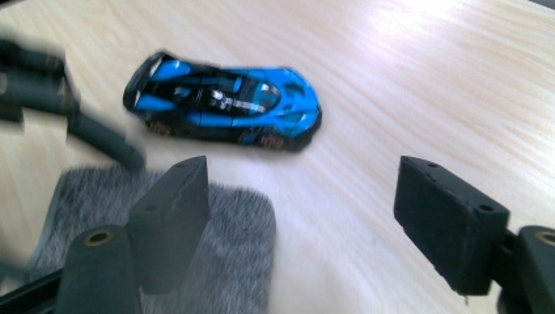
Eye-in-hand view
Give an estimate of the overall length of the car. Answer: 0.152 m.
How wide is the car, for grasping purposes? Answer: 0.057 m.
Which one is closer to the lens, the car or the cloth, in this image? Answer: The cloth.
